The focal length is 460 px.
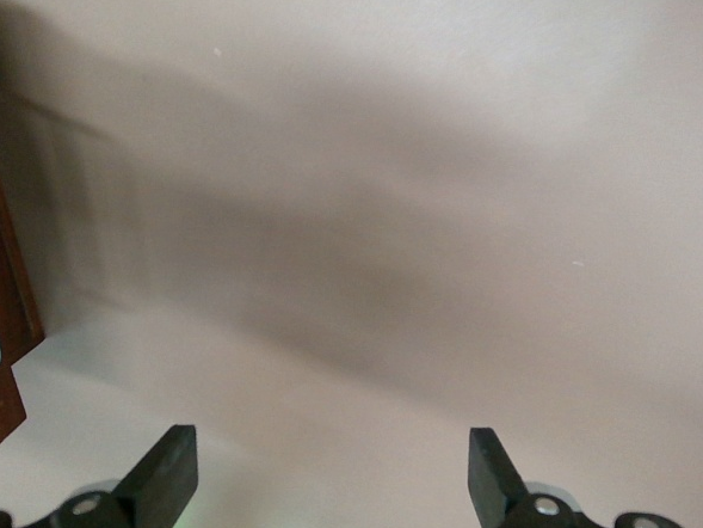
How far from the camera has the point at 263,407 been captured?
1.694 feet

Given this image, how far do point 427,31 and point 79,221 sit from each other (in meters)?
0.354

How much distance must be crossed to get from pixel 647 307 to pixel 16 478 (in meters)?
0.791

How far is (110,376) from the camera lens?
527mm

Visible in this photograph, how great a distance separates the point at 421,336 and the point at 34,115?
1.291 ft

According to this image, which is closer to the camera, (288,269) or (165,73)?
(165,73)

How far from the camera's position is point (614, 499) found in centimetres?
51.0

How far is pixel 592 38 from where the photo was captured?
1.033 feet

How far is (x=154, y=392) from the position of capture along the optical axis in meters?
0.528

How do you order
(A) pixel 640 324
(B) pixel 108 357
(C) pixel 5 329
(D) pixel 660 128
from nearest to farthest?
(D) pixel 660 128 → (A) pixel 640 324 → (C) pixel 5 329 → (B) pixel 108 357

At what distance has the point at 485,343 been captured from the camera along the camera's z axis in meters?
0.440

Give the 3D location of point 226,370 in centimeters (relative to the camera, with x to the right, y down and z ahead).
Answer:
(-13.4, 11.5, 50.0)

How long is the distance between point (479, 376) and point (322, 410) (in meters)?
0.172

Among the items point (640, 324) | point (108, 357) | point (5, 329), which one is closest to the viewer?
point (640, 324)

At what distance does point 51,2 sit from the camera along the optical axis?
0.354 metres

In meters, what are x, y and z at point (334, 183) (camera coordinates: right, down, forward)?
(-0.014, -0.068, 0.389)

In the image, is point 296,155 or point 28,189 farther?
point 28,189

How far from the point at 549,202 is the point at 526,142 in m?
0.054

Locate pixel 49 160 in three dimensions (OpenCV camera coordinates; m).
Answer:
(-0.268, -0.092, 0.415)

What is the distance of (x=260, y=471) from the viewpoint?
56.4 centimetres

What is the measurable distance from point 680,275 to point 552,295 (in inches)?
4.14

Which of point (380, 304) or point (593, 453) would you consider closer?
point (380, 304)

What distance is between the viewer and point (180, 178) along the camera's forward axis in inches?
15.96
